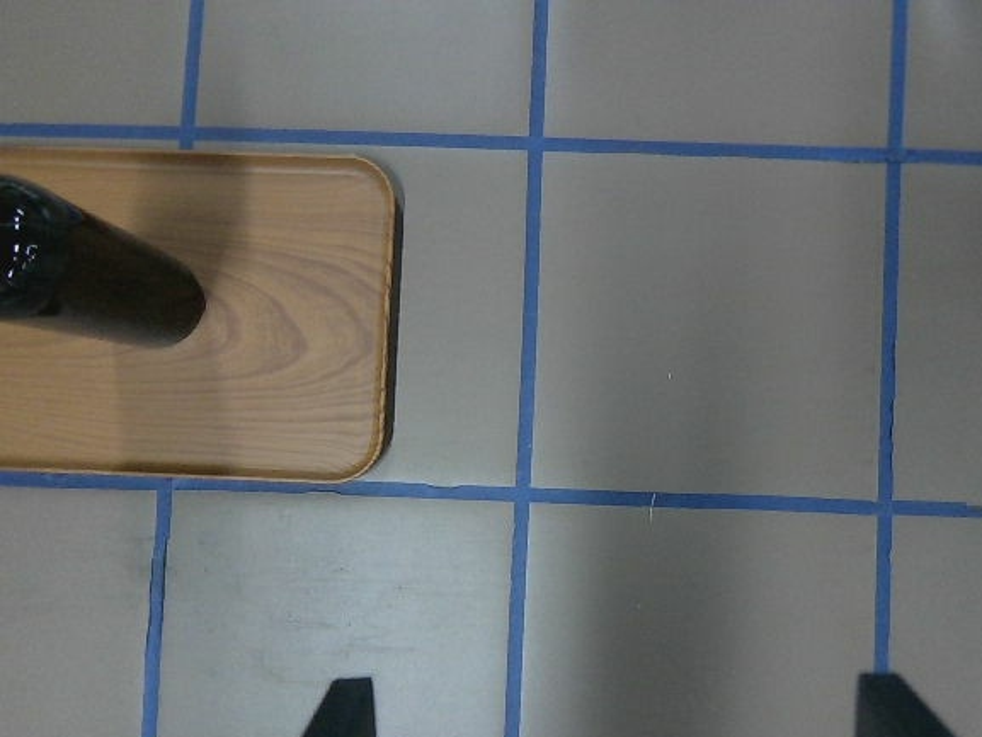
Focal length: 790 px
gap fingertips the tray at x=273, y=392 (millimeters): 428
